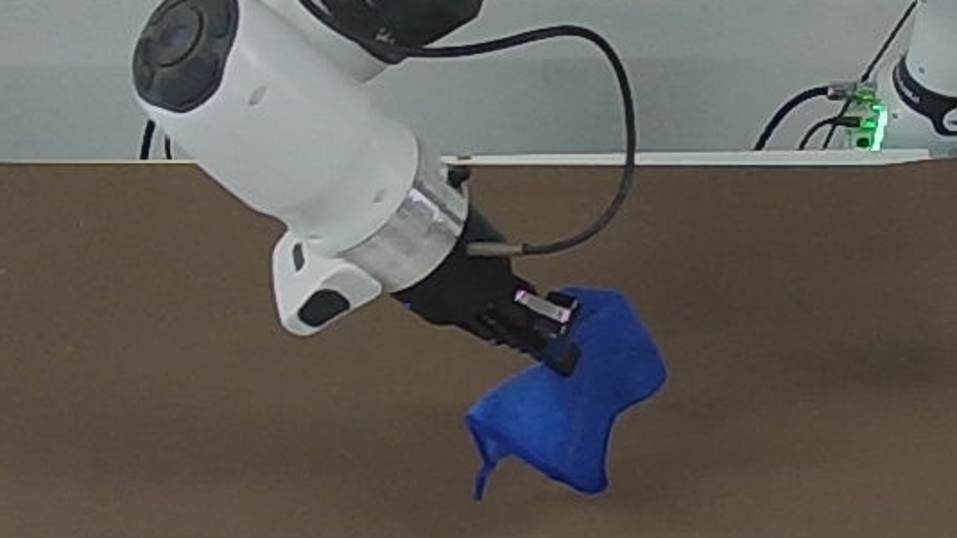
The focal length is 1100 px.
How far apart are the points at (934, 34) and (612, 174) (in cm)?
39.5
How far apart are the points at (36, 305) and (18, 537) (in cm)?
26.6
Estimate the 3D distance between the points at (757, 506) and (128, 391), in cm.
60.6
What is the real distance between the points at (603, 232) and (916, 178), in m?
0.365
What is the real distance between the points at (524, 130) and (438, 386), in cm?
105.1
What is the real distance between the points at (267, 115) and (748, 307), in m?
0.683
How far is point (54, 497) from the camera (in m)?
0.987
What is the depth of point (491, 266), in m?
0.660
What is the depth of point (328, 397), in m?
1.053
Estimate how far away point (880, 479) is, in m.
1.015
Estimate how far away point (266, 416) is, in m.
1.044
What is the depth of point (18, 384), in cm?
105.5
